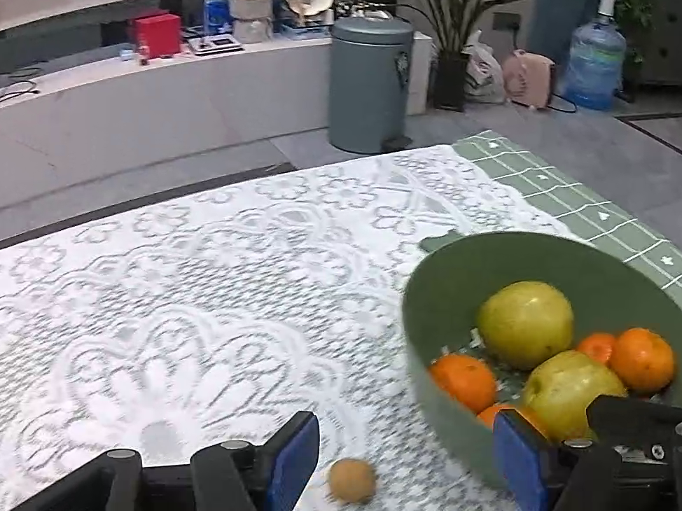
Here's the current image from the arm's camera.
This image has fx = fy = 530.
[request] I need to know which of the small brown fruit and the worktop is farther from the camera.
1: the small brown fruit
2: the worktop
[reply] 2
[request] Teleop here, how wide is the small brown fruit so I can set the jaws? A rough figure will do.
[reply] 3 centimeters
